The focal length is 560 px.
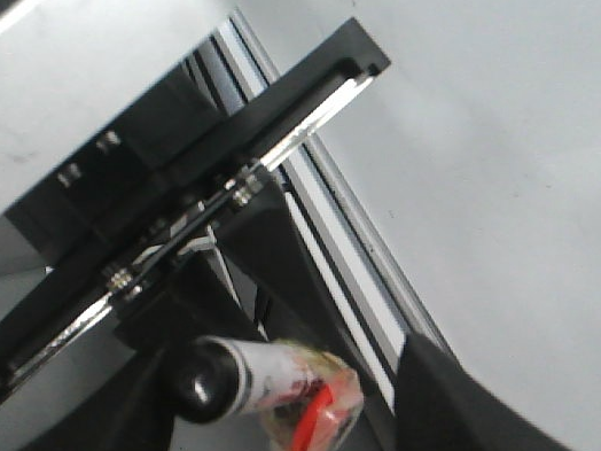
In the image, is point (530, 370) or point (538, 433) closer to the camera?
point (538, 433)

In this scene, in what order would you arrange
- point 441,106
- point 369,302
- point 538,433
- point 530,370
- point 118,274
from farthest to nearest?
1. point 369,302
2. point 441,106
3. point 530,370
4. point 118,274
5. point 538,433

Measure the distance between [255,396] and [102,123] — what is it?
0.057m

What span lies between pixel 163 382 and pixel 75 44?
0.056m

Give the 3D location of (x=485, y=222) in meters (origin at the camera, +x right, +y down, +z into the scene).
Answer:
(0.095, -0.002, 0.290)

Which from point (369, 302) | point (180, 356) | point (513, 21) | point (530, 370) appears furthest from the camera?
point (369, 302)

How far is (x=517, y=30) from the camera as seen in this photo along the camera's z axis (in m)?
0.247

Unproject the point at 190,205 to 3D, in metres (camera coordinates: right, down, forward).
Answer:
(-0.030, -0.005, 0.154)

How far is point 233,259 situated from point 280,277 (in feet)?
0.047

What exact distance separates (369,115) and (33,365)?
270 mm

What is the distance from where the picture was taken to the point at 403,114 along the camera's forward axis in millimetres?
340

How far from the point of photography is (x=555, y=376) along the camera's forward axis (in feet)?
0.874

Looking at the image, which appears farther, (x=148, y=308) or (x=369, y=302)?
(x=369, y=302)

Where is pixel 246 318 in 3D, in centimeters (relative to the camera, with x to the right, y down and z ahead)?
(-1.8, 3.1, 18.8)

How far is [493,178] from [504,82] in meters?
0.046

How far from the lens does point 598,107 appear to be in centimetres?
21.9

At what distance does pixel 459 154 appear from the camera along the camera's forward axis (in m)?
0.299

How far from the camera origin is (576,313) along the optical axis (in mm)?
247

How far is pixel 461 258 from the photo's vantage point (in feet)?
1.030

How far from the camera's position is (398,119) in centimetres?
34.6

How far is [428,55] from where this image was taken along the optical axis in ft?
1.007

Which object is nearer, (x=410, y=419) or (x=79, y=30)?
(x=79, y=30)
